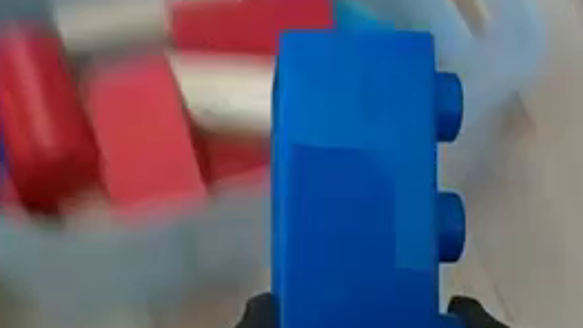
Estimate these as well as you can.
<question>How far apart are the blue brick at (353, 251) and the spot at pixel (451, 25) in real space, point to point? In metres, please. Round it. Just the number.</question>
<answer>0.20</answer>
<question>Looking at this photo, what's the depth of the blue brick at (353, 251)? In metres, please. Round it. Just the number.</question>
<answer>0.08</answer>
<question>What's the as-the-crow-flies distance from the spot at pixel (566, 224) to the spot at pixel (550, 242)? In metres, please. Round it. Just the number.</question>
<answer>0.01</answer>
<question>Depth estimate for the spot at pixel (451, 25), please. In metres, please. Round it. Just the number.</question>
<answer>0.27</answer>
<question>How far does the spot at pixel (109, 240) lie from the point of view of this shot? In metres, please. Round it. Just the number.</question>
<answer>0.21</answer>
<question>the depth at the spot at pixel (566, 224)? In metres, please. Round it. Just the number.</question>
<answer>0.28</answer>
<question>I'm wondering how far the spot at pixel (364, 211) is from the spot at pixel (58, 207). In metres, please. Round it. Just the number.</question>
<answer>0.18</answer>
